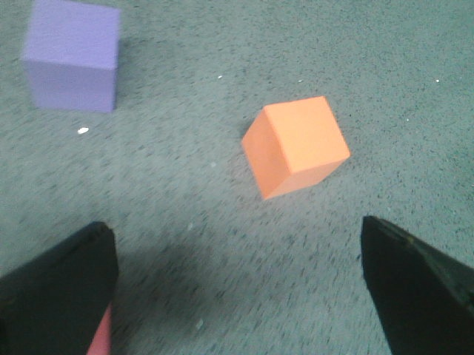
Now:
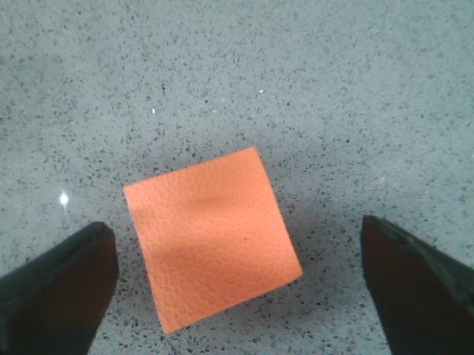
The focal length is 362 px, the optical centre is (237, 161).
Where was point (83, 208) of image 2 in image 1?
[203, 131]
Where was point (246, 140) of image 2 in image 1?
hidden
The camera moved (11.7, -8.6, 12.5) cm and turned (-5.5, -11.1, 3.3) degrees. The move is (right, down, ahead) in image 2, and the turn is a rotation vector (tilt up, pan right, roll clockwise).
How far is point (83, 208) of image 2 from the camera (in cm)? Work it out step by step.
Same point in image 1: (203, 131)
Lens distortion: small
With the camera's turn undone = (203, 131) rotated by (5.5, 11.1, -3.3) degrees = (271, 96)
Shift in x = 271 - 83 = 188 px
Pixels from centre = 271 - 237 = 34 px
Depth = (focal length * move right - pixels from centre * move ahead) / shift = (362 * 11.7 - 34 * 12.5) / 188 = (4235.4 - 425) / 188 = 3810.4 / 188 = 20.3 cm
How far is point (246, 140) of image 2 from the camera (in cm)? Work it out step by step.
Same point in image 1: hidden, so can't triangulate
Estimated depth ≈ 23.0 cm
